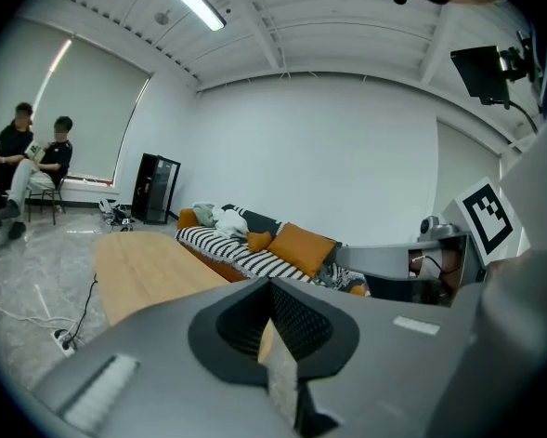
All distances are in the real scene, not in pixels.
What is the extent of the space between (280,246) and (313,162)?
96.4cm

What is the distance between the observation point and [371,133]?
117.8 cm

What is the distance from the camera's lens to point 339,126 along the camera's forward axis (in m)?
1.30

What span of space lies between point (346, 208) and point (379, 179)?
45.8cm

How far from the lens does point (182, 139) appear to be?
89.16 inches

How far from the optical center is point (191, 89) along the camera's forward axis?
1.93 metres

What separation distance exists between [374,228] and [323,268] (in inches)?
26.09

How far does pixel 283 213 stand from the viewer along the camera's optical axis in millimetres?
1571

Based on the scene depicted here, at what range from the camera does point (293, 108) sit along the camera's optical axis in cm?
147.3

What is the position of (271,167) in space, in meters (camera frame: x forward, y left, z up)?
(1.610, 0.021, 0.612)

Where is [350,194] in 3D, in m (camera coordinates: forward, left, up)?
(1.311, -0.782, 0.237)

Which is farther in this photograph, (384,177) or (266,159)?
(266,159)

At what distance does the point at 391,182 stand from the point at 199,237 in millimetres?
1930

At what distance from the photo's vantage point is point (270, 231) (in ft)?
4.96

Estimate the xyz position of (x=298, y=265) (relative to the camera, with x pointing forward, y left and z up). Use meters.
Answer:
(1.093, -0.200, -0.372)

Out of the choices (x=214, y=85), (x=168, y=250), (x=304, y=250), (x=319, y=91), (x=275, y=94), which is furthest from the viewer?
(x=214, y=85)

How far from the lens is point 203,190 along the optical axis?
202.9 centimetres

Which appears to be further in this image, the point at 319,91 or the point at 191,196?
the point at 191,196

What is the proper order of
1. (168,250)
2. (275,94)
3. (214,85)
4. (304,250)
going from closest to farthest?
(168,250) → (304,250) → (275,94) → (214,85)

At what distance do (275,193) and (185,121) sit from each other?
252.6 cm

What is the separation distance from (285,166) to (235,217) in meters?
0.80

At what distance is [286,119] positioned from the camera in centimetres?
151.7

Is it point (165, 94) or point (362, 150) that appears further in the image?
point (165, 94)
